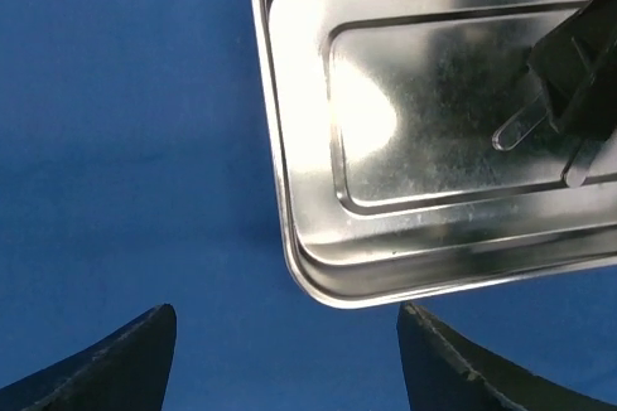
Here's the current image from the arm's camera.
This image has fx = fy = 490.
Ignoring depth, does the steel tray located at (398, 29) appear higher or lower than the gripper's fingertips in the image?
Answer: Higher
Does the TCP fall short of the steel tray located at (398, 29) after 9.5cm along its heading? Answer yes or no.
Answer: Yes
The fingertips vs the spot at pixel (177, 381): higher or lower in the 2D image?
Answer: Higher
